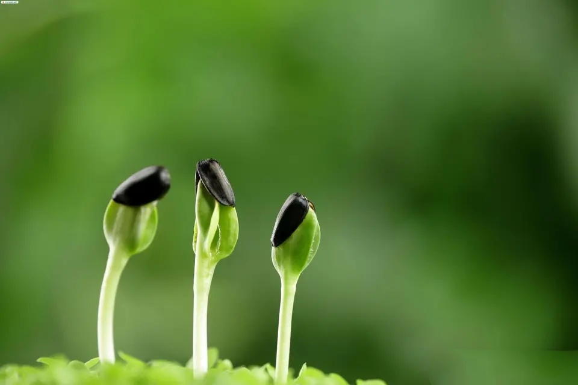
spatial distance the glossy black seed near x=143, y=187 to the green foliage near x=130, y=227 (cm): 1.1
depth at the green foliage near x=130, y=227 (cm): 18.7
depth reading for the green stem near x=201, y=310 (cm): 18.9
